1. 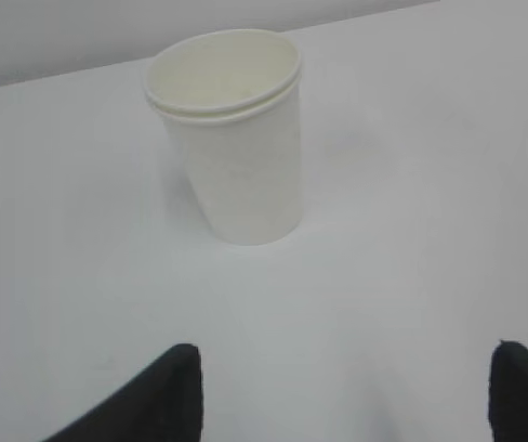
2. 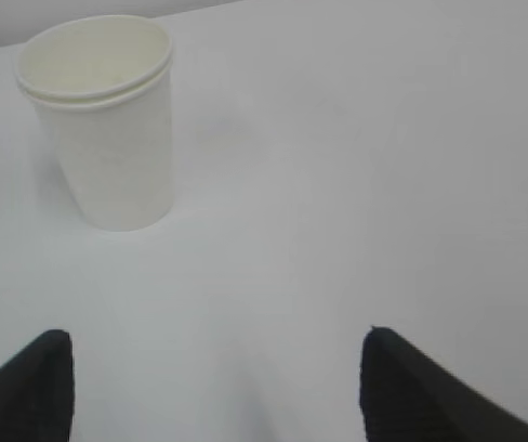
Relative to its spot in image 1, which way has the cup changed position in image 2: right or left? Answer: Left.
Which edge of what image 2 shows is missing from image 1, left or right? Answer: Right.
